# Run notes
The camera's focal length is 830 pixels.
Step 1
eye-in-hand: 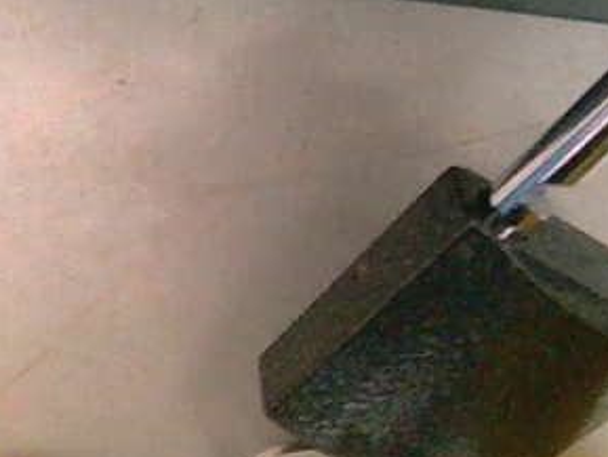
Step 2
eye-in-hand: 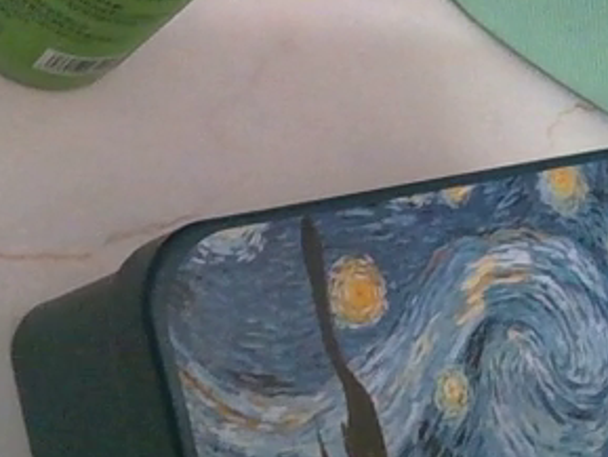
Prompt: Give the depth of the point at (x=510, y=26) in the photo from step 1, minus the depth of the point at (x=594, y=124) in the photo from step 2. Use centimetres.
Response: -24.7cm

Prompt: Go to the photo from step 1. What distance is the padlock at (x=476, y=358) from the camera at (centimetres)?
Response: Approx. 6.9cm

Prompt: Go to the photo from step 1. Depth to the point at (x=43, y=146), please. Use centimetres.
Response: Approx. 8.9cm

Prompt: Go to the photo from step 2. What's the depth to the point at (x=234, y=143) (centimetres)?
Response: Approx. 22.9cm

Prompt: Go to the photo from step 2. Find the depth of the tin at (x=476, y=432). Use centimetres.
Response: Approx. 15.5cm

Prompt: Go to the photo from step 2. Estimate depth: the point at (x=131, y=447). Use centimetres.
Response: Approx. 13.2cm

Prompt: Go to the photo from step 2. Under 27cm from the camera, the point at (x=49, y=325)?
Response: Yes

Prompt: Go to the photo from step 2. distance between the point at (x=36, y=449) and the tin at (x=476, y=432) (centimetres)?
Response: Approx. 9.1cm

